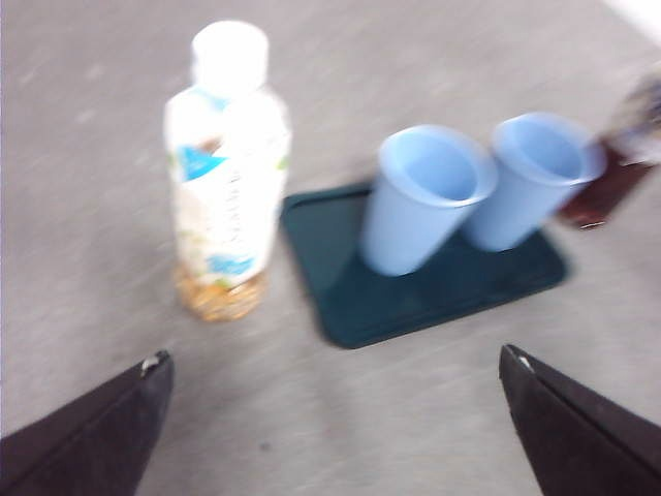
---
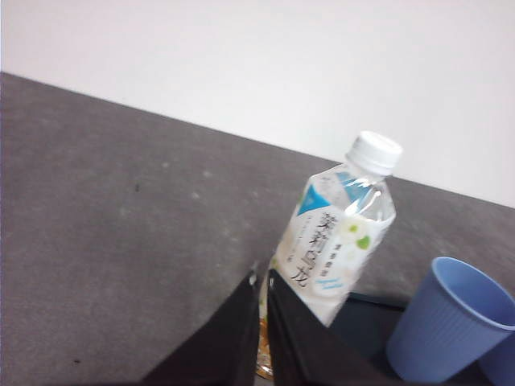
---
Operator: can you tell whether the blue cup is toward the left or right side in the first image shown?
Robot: Right.
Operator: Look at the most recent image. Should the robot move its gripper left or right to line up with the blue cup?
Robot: Right.
